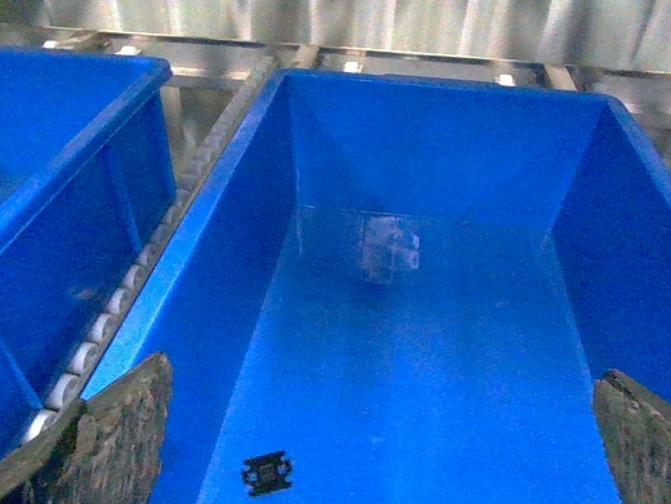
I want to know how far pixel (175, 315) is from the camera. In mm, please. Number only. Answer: 314
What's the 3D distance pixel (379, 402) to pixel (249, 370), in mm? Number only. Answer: 121
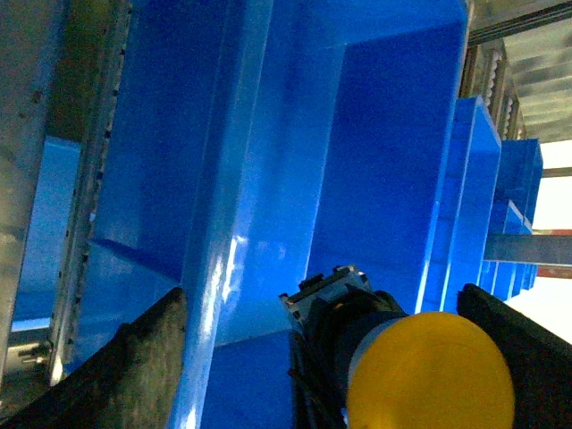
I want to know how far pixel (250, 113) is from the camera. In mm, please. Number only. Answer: 162
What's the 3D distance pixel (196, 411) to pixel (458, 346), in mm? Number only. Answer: 127
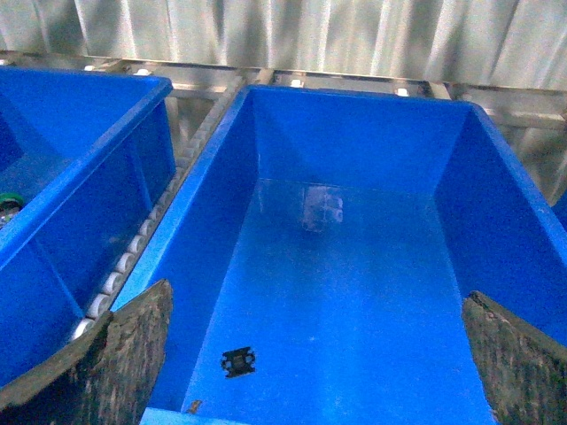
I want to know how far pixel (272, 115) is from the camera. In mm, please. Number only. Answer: 599
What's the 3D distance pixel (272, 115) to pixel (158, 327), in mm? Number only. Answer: 543
